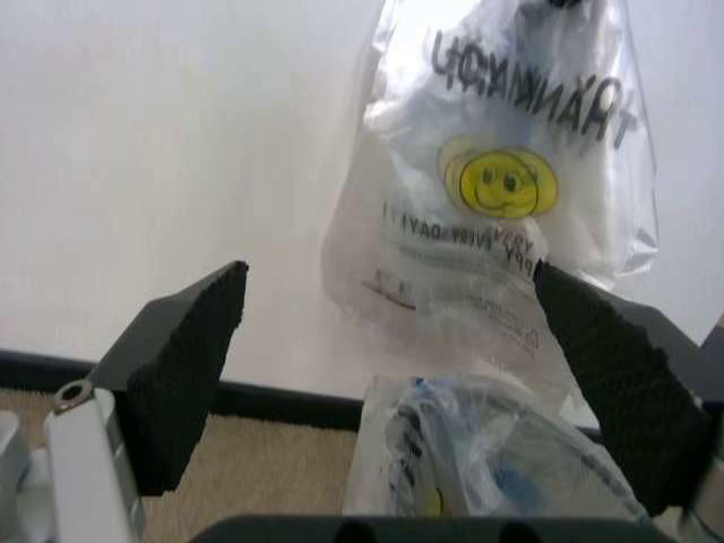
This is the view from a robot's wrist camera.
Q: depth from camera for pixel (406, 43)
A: 37.2 cm
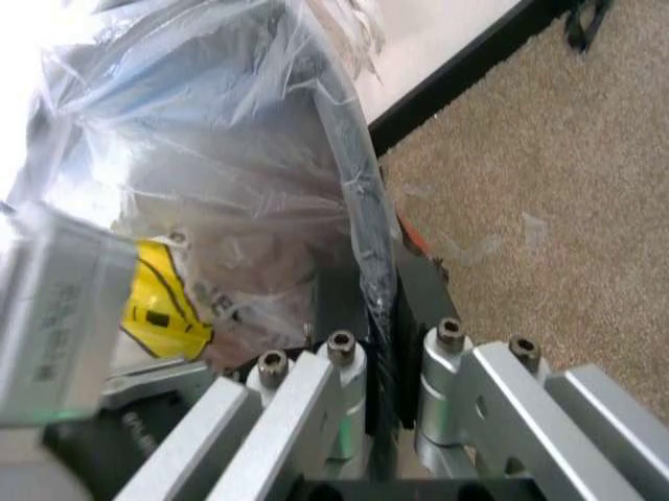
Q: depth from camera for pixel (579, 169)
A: 37.4 cm
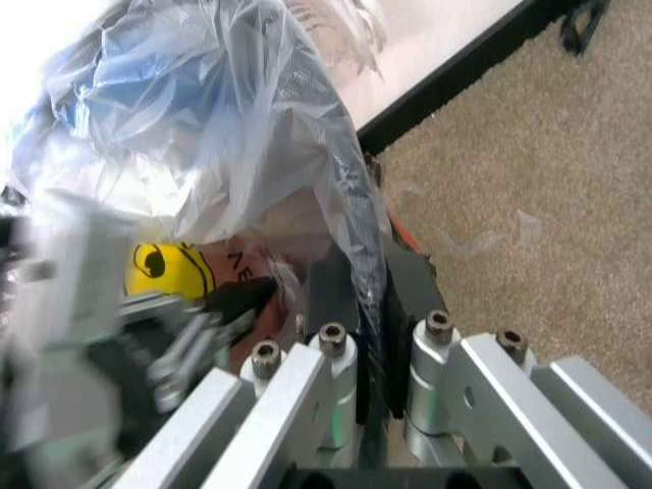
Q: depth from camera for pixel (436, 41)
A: 43.6 cm
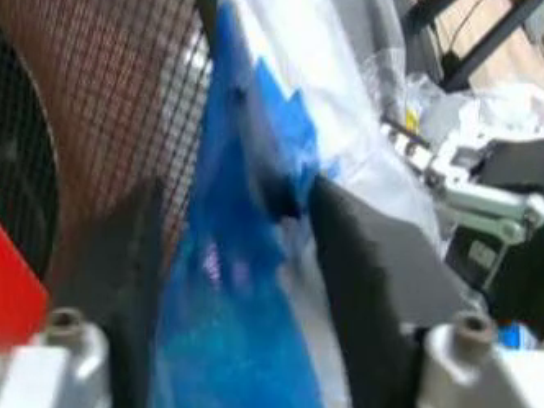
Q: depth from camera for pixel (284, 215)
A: 12.7 cm
